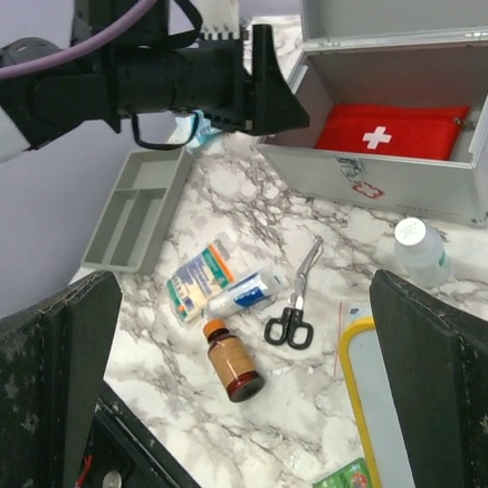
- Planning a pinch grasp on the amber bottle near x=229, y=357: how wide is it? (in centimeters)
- 4 centimeters.
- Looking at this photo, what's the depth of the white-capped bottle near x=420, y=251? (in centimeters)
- 41 centimeters.
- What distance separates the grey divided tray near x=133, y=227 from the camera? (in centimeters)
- 74 centimeters.
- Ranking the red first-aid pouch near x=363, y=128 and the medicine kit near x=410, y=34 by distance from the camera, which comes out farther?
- The red first-aid pouch.
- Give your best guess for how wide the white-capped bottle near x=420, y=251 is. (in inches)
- 2 inches.
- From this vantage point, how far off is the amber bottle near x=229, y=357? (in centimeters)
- 50 centimeters.
